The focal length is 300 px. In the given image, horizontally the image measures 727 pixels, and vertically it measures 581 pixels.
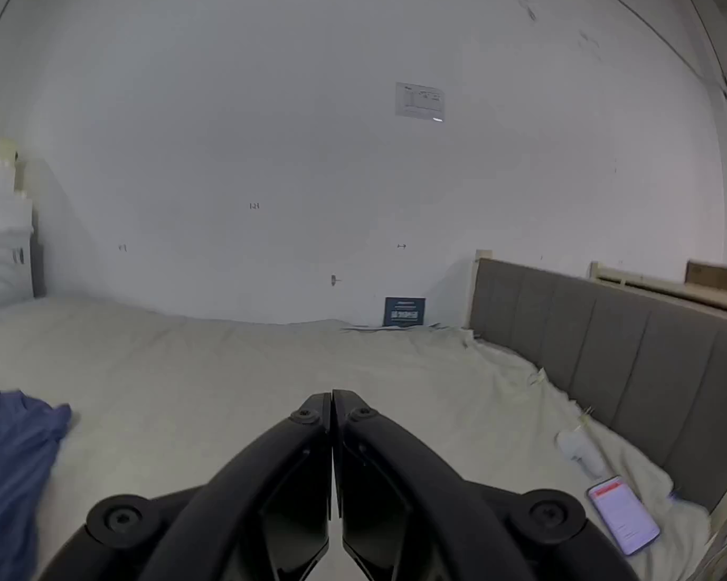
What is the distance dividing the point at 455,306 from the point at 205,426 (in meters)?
1.098

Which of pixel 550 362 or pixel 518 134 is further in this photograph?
pixel 518 134

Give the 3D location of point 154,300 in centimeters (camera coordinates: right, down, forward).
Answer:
(-91.4, 6.2, 111.2)

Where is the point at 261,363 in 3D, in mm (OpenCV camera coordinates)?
(-270, 200, 762)

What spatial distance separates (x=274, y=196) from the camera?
1.106 m

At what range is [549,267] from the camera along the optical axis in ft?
4.392

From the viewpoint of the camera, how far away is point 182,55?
2.944 ft

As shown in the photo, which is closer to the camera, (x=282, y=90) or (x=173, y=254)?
(x=282, y=90)

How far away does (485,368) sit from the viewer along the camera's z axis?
31.12 inches

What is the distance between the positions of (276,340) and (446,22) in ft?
5.271

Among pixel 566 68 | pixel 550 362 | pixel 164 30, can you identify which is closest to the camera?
pixel 550 362

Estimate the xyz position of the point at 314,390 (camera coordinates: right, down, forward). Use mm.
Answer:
(-109, 231, 660)

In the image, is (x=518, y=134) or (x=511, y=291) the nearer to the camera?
(x=511, y=291)

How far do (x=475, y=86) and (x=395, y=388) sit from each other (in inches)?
51.48

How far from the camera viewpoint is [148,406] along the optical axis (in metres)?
0.472

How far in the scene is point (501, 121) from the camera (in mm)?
1158

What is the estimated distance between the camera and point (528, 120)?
1.172 metres

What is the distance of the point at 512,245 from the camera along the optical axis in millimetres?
1285

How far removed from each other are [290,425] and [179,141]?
1355 millimetres

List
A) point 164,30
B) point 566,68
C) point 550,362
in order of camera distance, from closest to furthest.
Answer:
point 550,362 → point 164,30 → point 566,68

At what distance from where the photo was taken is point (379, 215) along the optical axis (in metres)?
1.178

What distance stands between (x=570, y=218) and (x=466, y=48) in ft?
3.250

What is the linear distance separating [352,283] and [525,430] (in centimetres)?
85.1
